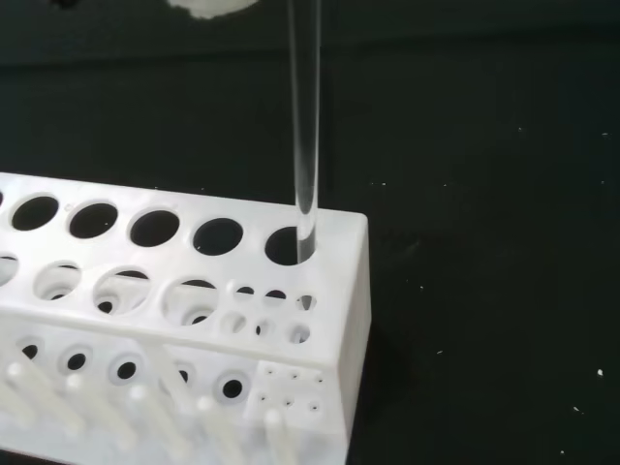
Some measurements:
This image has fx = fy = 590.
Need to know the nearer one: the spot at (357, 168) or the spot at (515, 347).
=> The spot at (515, 347).
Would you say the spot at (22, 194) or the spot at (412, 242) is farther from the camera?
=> The spot at (412, 242).
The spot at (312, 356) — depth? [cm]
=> Approximately 20.8 cm.
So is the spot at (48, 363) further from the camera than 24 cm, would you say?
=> Yes.
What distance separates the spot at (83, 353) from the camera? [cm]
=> Approximately 31.4 cm.
